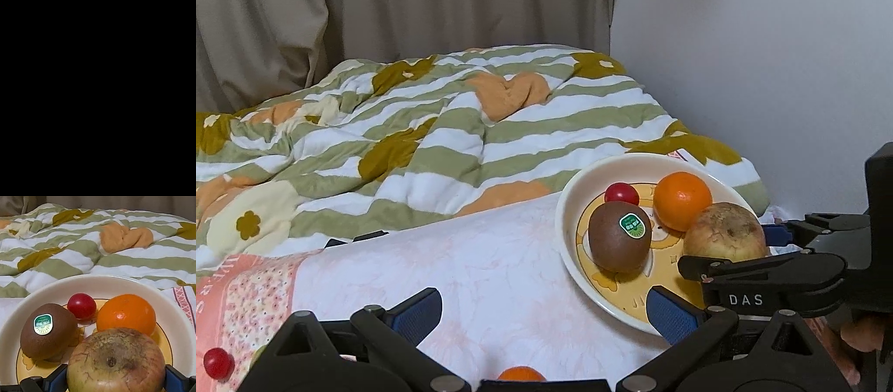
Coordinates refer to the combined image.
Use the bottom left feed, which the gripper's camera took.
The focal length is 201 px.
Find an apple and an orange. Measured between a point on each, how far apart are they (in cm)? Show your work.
Apple: pixel (116, 369), depth ≈ 11.1 cm
Orange: pixel (126, 314), depth ≈ 18.4 cm
Difference across the image ≈ 3.5 cm
Depth difference = 18.4 − 11.1 = 7.3 cm
Distance = √(difference across the image² + depth difference²) = √(3.5² + 7.3²) = 8.1 cm
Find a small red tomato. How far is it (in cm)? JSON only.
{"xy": [82, 305], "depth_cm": 22.1}
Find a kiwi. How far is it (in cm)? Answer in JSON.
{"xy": [49, 330], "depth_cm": 17.6}
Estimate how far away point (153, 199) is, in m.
1.110
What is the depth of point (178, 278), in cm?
58.8
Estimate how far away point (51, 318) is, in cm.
18.2
